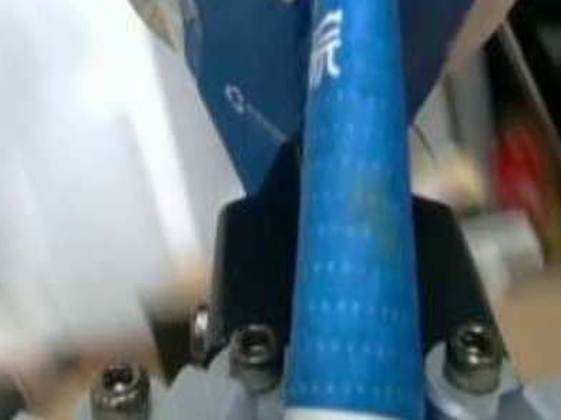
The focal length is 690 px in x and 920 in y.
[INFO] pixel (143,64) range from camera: 75 cm
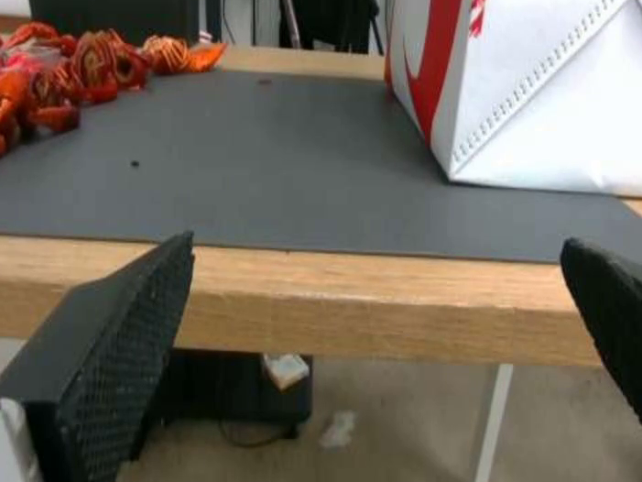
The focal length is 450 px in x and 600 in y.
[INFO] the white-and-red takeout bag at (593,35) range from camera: 25 cm
